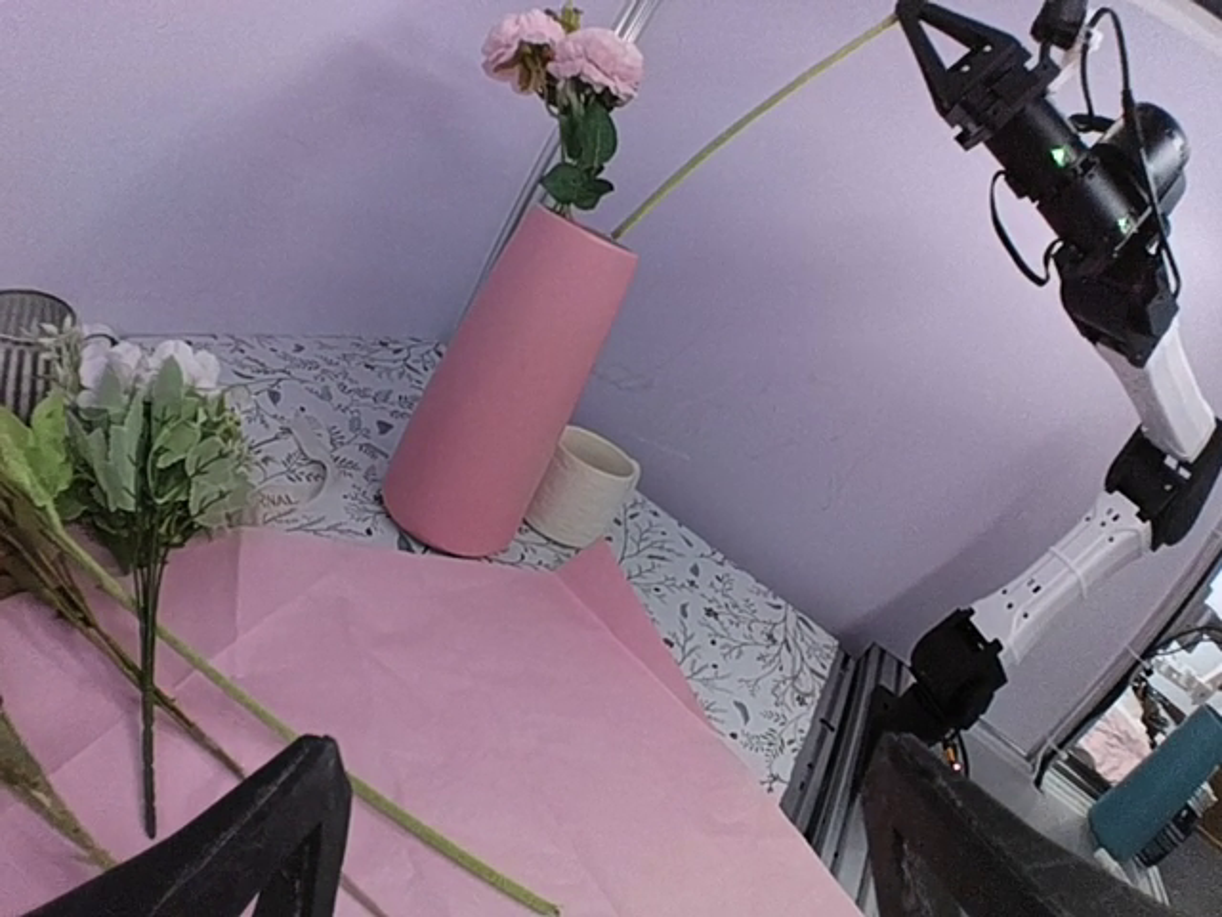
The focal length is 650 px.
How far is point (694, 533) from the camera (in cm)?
79.4
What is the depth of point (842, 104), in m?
0.70
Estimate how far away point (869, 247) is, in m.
0.71
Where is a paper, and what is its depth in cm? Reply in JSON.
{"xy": [468, 686], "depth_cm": 39.6}
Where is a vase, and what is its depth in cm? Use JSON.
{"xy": [499, 402], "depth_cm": 46.0}
